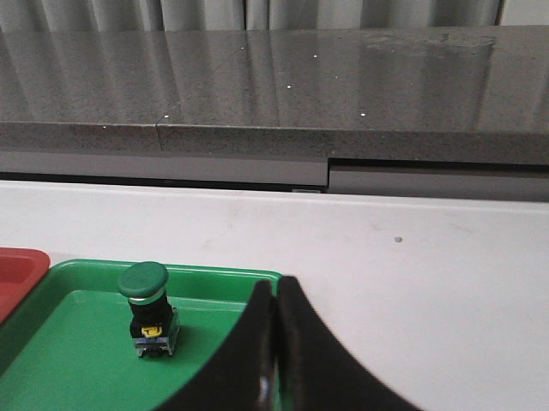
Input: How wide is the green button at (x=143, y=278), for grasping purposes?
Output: ~3.7 cm
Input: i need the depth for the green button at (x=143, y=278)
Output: ~32.8 cm
